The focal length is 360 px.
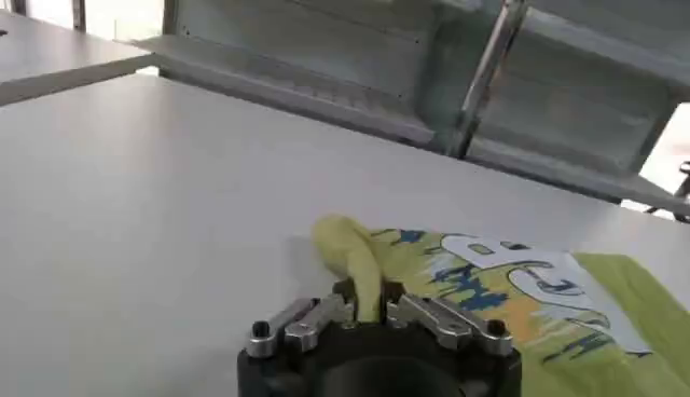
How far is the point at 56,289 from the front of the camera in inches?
6.59

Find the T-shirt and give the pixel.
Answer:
[507,291]

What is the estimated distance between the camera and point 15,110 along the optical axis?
1.007 ft

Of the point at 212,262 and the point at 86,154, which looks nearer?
the point at 212,262

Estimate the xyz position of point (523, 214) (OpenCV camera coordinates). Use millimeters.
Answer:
(226, 14, 452)

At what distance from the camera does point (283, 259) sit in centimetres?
23.6

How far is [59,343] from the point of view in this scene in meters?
0.146

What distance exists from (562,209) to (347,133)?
1.109 feet

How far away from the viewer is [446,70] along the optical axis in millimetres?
1074

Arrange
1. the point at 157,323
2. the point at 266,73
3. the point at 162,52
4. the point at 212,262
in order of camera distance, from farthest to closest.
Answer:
the point at 266,73, the point at 162,52, the point at 212,262, the point at 157,323

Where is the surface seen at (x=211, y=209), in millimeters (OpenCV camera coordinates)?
(-99, 5, 263)

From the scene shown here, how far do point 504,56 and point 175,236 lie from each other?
884mm

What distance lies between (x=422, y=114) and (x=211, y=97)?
2.703 feet

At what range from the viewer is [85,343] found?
0.489 ft

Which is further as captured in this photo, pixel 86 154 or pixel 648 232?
pixel 648 232

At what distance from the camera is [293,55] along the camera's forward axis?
1290 mm

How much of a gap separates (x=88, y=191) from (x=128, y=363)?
14.5cm

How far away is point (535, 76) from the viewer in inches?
52.65
